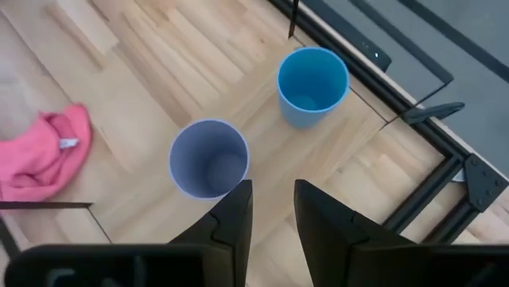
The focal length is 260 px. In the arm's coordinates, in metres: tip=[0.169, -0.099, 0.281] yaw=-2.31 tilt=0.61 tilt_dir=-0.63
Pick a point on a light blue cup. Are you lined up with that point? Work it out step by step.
Light blue cup: at (313, 83)
Where the gripper would land if it went straight down: (274, 203)
Offset right in the picture ≈ 0.055 m
Offset up in the picture ≈ 0.157 m
Picture right, in the arm's axes = (cos(yaw), sin(yaw)) = (cos(-2.31), sin(-2.31)) = (-0.674, -0.739)
Picture up, in the arm's axes = (-sin(yaw), cos(yaw)) = (0.739, -0.674)
Move = offset right × picture right + offset up × picture up = 0.055 × (-0.674, -0.739) + 0.157 × (0.739, -0.674) = (0.079, -0.146) m
Target = tip + move = (0.169, -0.099) + (0.079, -0.146) = (0.248, -0.245) m
Length of the move = √(0.079² + (-0.146)²) = 0.166 m
Lined up (within 0.02 m)? 0.166 ≥ 0.02, so no
